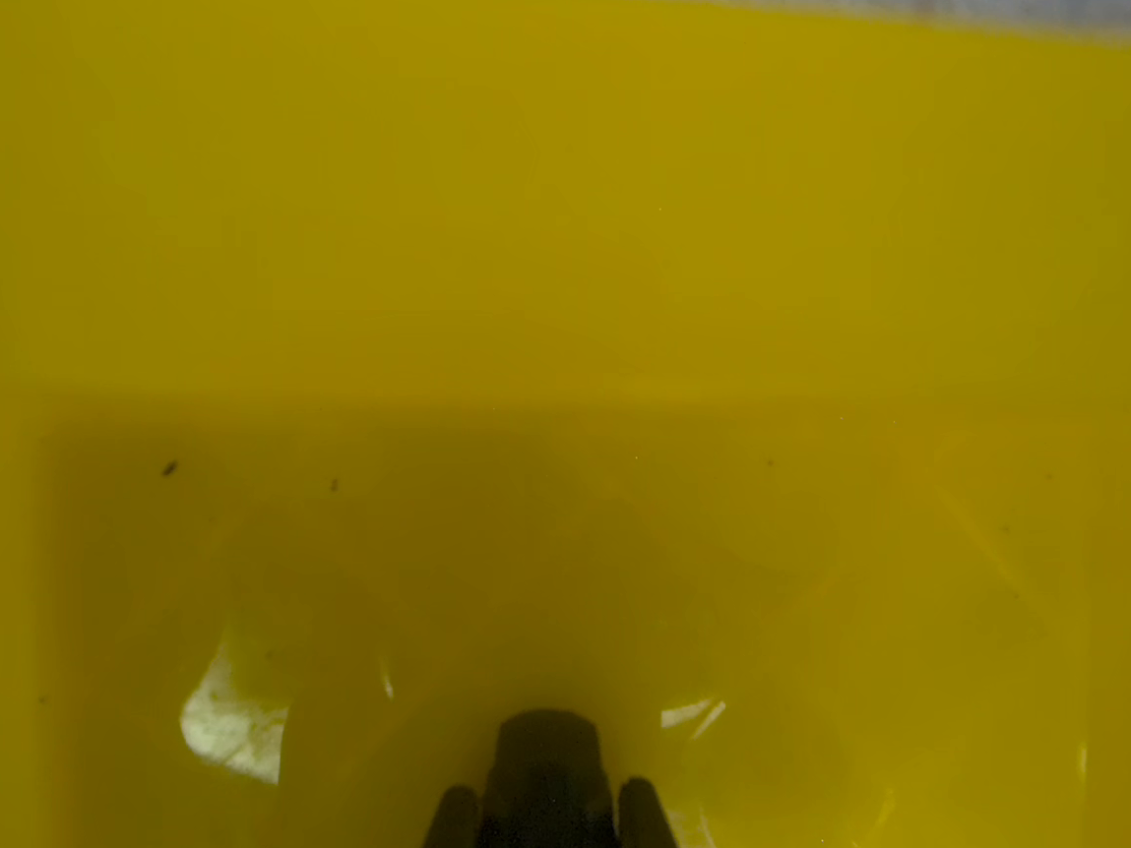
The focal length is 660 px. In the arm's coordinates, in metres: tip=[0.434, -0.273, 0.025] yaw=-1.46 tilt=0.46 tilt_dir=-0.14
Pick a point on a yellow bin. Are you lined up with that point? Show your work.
Yellow bin: pixel (60, 606)
Spot straight below the gripper: (536, 823)
Offset right in the picture ≈ -0.063 m
Offset up in the picture ≈ 0.030 m
Picture right, in the arm's axes = (cos(yaw), sin(yaw)) = (cos(-1.46), sin(-1.46)) = (0.111, -0.994)
Picture up, in the arm's axes = (-sin(yaw), cos(yaw)) = (0.994, 0.111)
Move = offset right · picture right + offset up · picture up = -0.063 · (0.111, -0.994) + 0.030 · (0.994, 0.111) = (0.023, 0.066) m
Target = tip + move = (0.434, -0.273) + (0.023, 0.066) = (0.457, -0.207) m
Distance to move = √(0.023² + 0.066²) = 0.070 m
Lined up (within 0.02 m)? 0.070 ≥ 0.02, so no
